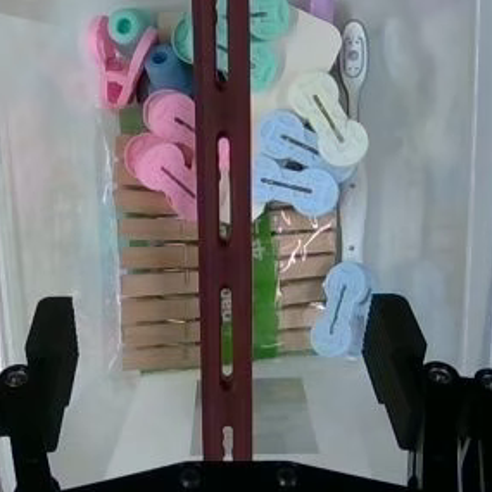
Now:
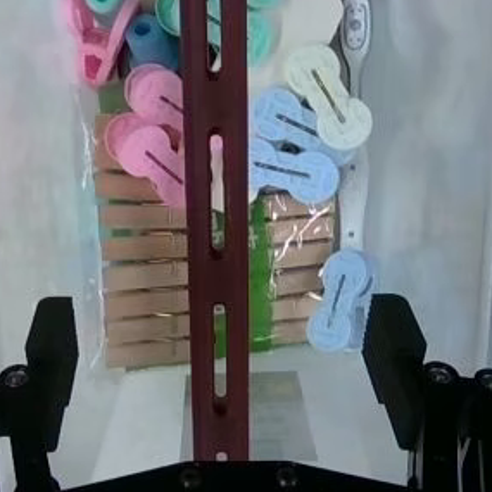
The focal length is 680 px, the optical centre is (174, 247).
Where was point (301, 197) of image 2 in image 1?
[304, 210]
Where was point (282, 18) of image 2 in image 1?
[285, 48]
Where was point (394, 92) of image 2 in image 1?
[389, 116]
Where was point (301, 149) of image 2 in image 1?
[303, 166]
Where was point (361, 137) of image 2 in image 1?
[359, 154]
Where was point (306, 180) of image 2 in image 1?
[308, 194]
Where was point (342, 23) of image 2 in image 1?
[341, 53]
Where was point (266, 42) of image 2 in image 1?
[271, 70]
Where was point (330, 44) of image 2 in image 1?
[330, 71]
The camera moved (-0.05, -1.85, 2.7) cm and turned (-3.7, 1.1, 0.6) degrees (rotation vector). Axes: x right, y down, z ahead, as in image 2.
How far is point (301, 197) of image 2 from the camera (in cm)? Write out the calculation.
Same point in image 1: (304, 210)
Lens distortion: small
Without the rotation = (304, 210) rotated by (3.7, -1.1, -0.6) degrees = (291, 165)
Disparity in y = 165 − 197 = -32 px
Pixels from centre = 165 − 247 = -82 px
Depth = (focal length × move down − pixels from centre × move ahead) ÷ disparity = (680 × (-1.85) − (-82) × 2.7) ÷ (-32) = (-1258 − (-221.4)) ÷ (-32) = -1036.6 ÷ (-32) = 32.4 cm
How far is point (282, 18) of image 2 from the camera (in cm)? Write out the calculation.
Same point in image 1: (285, 48)
Lens distortion: small
Without the rotation = (285, 48) rotated by (3.7, -1.1, -0.6) degrees = (272, -1)
Disparity in y = -1 − 18 = -19 px
Pixels from centre = -1 − 247 = -248 px
Depth = (focal length × move down − pixels from centre × move ahead) ÷ disparity = (680 × (-1.85) − (-248) × 2.7) ÷ (-19) = (-1258 − (-669.6)) ÷ (-19) = -588.4 ÷ (-19) = 31.0 cm
